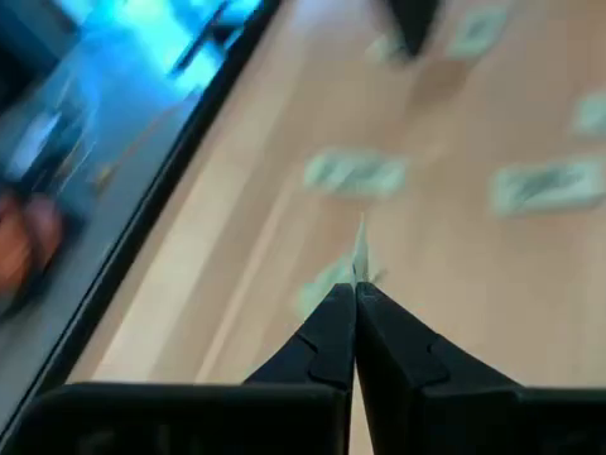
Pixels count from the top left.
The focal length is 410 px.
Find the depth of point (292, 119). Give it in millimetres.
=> The camera is 425 mm from point (292, 119).
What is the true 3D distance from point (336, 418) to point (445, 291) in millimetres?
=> ~235 mm
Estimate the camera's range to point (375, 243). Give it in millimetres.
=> About 296 mm.
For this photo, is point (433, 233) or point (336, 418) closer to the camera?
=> That's point (336, 418).
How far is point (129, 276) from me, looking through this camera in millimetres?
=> Somewhere near 410 mm.
